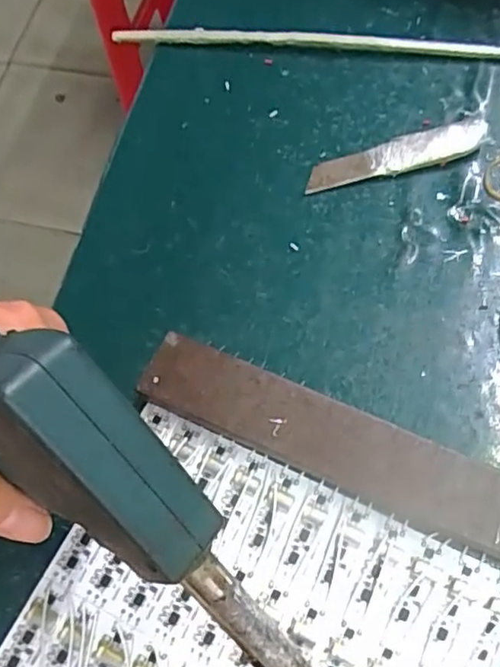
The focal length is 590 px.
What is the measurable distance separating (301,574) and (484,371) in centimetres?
13.2

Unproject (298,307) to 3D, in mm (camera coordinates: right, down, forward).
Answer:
(26, -13, 307)

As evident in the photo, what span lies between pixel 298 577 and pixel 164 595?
0.060m

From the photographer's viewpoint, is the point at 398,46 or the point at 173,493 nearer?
the point at 173,493

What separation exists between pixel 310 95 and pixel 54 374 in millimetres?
269

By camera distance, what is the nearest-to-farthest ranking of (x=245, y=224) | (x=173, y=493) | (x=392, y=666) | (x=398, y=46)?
(x=173, y=493) → (x=392, y=666) → (x=245, y=224) → (x=398, y=46)

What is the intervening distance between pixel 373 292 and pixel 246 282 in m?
0.067

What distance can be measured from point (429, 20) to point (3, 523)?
1.170ft

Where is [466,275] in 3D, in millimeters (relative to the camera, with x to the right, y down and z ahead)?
(114, -30, 302)

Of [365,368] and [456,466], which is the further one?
[365,368]

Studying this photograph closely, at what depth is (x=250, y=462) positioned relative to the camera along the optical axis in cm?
27.8

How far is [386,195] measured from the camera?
0.330 metres

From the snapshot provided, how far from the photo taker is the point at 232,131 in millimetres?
360

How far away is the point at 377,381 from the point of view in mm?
287

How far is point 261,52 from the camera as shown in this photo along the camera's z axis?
384mm

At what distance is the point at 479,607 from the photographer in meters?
0.236

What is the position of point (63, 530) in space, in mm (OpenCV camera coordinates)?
(-86, 93, 278)

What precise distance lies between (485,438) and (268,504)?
0.353 ft

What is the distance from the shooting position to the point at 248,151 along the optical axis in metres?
0.352

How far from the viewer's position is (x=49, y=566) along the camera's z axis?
0.270 meters

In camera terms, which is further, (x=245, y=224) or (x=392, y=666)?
(x=245, y=224)

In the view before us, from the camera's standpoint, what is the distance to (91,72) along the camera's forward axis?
143.4 cm

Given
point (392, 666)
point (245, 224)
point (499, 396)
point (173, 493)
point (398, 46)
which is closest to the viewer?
point (173, 493)
